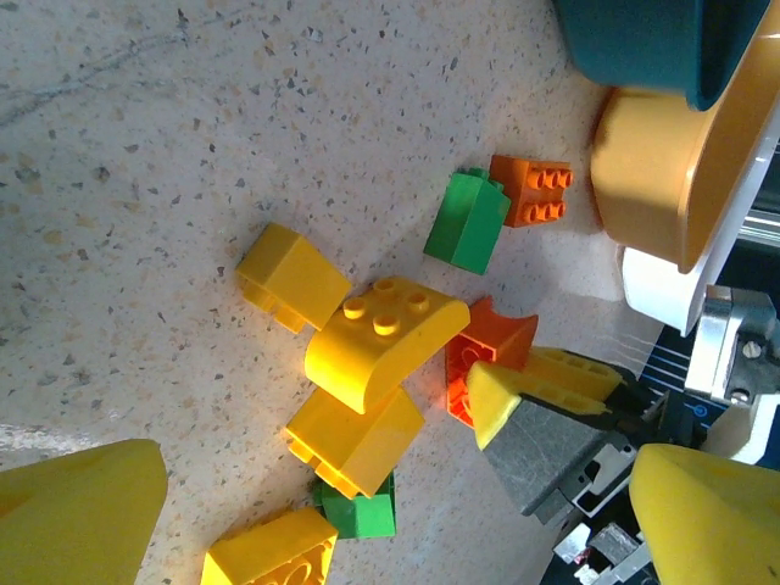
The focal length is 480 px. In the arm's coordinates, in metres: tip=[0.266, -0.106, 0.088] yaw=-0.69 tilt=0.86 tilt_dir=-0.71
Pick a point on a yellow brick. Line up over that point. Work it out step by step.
Yellow brick: pixel (290, 280)
Spot straight below the gripper: (196, 326)
Gap right in the image: about 0.025 m
Gap up in the image: about 0.011 m
Image right, in the arm's axes = (cos(yaw), sin(yaw)) = (cos(-0.69), sin(-0.69)) = (0.771, -0.637)
Image up, in the arm's axes = (-sin(yaw), cos(yaw)) = (0.637, 0.771)
Move = gap right * image right + gap up * image up = 0.025 * (0.771, -0.637) + 0.011 * (0.637, 0.771) = (0.026, -0.007) m
Goal = tip + move = (0.266, -0.106) + (0.026, -0.007) = (0.292, -0.113) m
Length of the move = sqrt(0.026^2 + (-0.007)^2) = 0.027 m
Lined up before the move (within 0.02 m)? 0.027 >= 0.02, so no
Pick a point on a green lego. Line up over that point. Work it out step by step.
Green lego: pixel (475, 206)
Spot straight below the gripper: (196, 326)
Gap right in the image: about 0.121 m
Gap up in the image: about 0.010 m
Image right, in the arm's axes = (cos(yaw), sin(yaw)) = (cos(-0.69), sin(-0.69)) = (0.771, -0.637)
Image up, in the arm's axes = (-sin(yaw), cos(yaw)) = (0.637, 0.771)
Move = gap right * image right + gap up * image up = 0.121 * (0.771, -0.637) + 0.010 * (0.637, 0.771) = (0.100, -0.069) m
Goal = tip + move = (0.266, -0.106) + (0.100, -0.069) = (0.366, -0.175) m
Length of the move = sqrt(0.100^2 + (-0.069)^2) = 0.121 m
Lined up before the move (within 0.02 m)? 0.121 >= 0.02, so no
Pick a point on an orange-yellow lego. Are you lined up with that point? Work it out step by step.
Orange-yellow lego: pixel (288, 551)
Spot straight below the gripper: (196, 326)
Gap right in the image: about 0.006 m
Gap up in the image: about -0.094 m
Image right, in the arm's axes = (cos(yaw), sin(yaw)) = (cos(-0.69), sin(-0.69)) = (0.771, -0.637)
Image up, in the arm's axes = (-sin(yaw), cos(yaw)) = (0.637, 0.771)
Move = gap right * image right + gap up * image up = 0.006 * (0.771, -0.637) + (-0.094) * (0.637, 0.771) = (-0.055, -0.076) m
Goal = tip + move = (0.266, -0.106) + (-0.055, -0.076) = (0.211, -0.182) m
Length of the move = sqrt((-0.055)^2 + (-0.076)^2) = 0.094 m
Lined up (within 0.02 m)? 0.094 >= 0.02, so no
